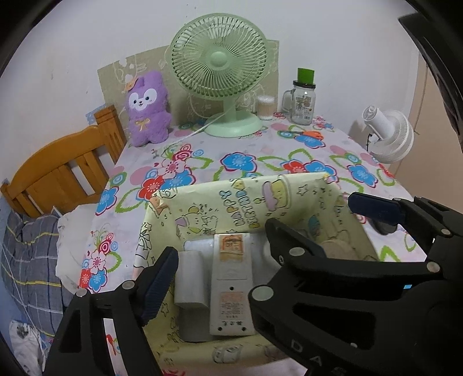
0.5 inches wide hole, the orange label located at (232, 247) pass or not Nope.
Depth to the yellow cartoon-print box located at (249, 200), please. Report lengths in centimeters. 18.7 centimeters.
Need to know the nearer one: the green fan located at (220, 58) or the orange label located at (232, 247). The orange label.
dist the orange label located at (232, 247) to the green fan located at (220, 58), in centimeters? 33.7 centimeters.
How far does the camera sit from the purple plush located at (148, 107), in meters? 0.393 meters.
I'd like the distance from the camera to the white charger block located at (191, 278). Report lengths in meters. 0.155 meters.
